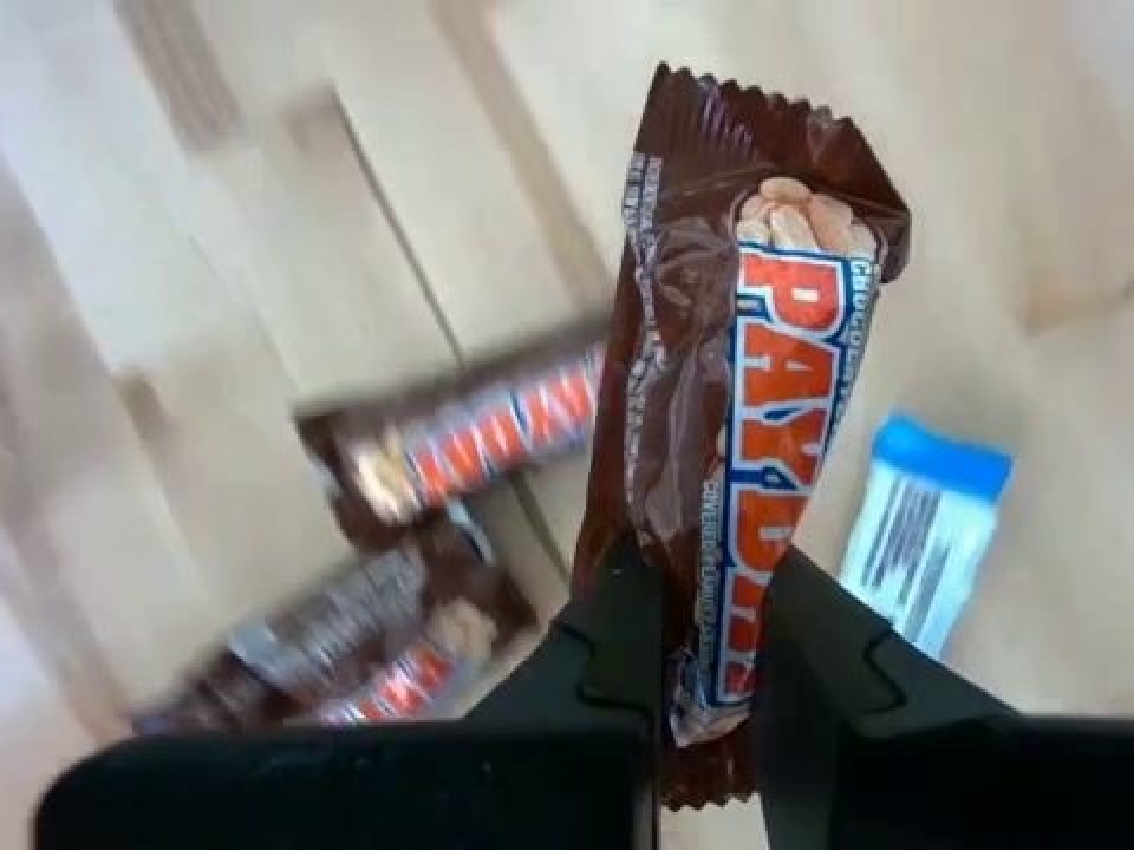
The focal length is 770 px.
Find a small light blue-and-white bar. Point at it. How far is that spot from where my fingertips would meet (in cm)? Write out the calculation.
Where the fingertips would meet: pixel (701, 566), depth ≈ 11.0 cm
Small light blue-and-white bar: pixel (922, 532), depth ≈ 18.1 cm
Forward = object depth − fingertip depth = 18.1 − 11.0 = 7.1 cm
Right of the fingertips ≈ 5.9 cm
Down from the fingertips ≈ 0.5 cm
Total distance = √(forward² + right² + down²) = √(7.1² + 5.9² + 0.5²) = 9.2 cm
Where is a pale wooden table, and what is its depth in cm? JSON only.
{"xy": [81, 282], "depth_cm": 20.4}
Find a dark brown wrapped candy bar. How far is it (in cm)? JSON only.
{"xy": [754, 404], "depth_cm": 8.2}
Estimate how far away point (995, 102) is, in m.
0.198
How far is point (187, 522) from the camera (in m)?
0.201
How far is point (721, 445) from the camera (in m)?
0.082
